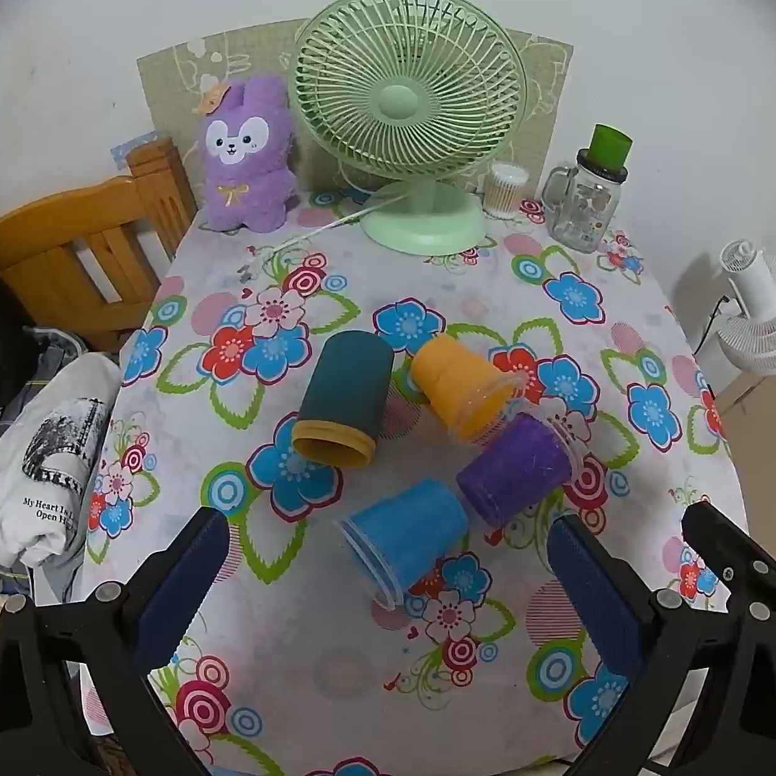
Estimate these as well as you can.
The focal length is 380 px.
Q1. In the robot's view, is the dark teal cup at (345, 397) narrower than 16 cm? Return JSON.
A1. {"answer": true}

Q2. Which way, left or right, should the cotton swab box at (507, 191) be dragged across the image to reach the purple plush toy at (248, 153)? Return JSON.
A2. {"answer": "left"}

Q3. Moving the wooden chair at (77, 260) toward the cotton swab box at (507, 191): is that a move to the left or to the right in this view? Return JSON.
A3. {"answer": "right"}

